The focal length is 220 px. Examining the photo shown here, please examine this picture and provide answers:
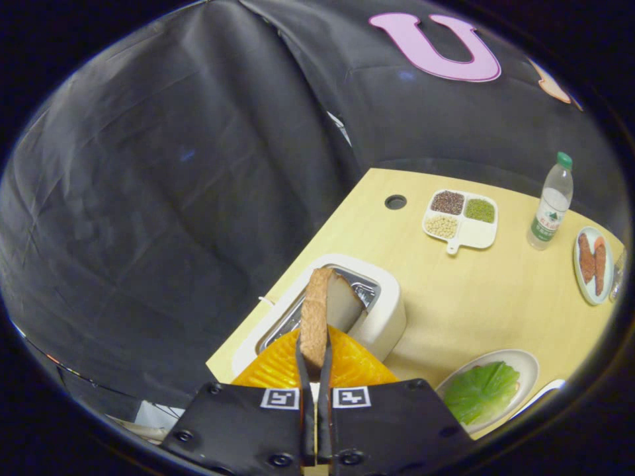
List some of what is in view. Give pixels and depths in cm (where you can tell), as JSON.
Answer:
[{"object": "wooden table", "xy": [469, 297], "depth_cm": 28.0}, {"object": "leafy greens", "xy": [480, 390]}, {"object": "white plate", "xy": [522, 369]}, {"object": "white toaster", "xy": [380, 311], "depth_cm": 17.7}, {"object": "water bottle", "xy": [549, 205]}]

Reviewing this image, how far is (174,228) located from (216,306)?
34.2cm

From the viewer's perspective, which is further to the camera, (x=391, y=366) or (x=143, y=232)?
(x=143, y=232)

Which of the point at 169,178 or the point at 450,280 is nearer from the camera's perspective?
the point at 450,280

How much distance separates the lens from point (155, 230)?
472mm

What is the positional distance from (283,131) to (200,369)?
1107 millimetres

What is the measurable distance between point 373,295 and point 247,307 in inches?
26.43

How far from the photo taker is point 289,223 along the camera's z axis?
729mm

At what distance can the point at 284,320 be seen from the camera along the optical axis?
0.216 metres

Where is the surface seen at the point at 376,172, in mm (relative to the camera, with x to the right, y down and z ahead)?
(180, -229, 619)

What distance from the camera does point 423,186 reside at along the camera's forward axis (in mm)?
501

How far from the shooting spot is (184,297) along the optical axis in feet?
1.893

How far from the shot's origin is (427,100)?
0.391 meters

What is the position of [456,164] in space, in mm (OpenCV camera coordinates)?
(407, -250, 506)

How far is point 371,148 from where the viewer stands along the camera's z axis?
0.630m

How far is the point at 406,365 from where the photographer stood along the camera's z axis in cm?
25.1

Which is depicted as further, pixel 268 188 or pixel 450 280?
pixel 268 188

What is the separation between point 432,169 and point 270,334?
2.144 feet
